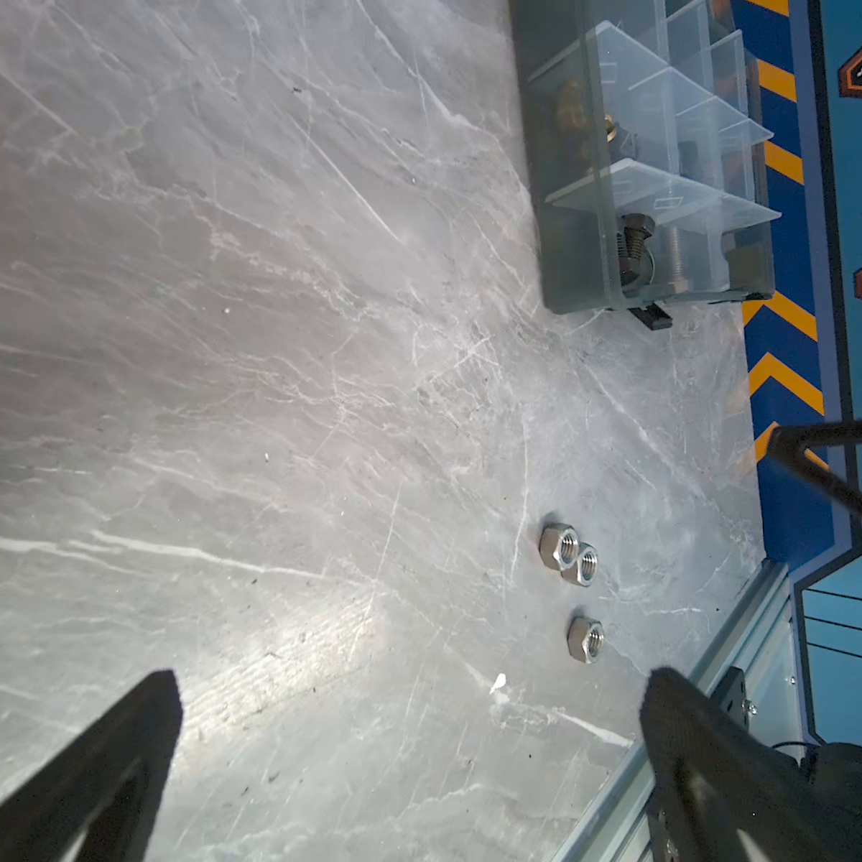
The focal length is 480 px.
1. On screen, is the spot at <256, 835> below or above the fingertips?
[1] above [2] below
2
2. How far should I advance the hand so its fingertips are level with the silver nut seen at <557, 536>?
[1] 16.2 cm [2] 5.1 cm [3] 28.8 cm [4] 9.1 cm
1
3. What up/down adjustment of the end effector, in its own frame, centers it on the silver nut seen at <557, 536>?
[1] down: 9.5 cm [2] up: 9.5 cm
1
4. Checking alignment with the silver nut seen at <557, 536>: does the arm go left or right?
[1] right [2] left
1
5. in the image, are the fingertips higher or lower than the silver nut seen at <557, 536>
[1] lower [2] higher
1
